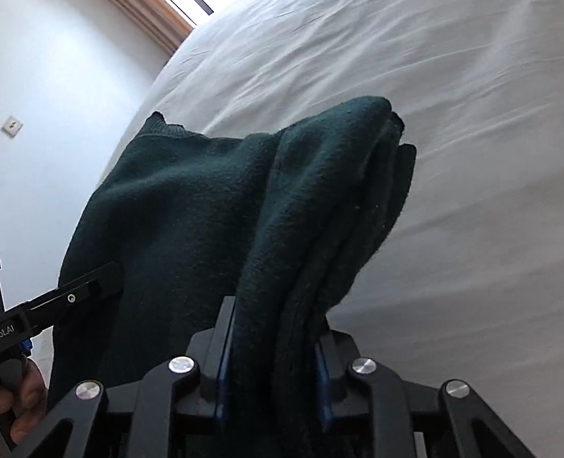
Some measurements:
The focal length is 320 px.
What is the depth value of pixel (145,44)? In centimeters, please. Its depth is about 182.1 cm.
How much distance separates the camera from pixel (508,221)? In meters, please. Pixel (508,221) sits about 0.156 m away.
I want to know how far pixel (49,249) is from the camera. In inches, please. That's 43.9 in.
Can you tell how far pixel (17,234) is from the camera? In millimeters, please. Approximately 995 mm.
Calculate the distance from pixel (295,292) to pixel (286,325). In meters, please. ~0.011 m
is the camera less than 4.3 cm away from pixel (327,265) no
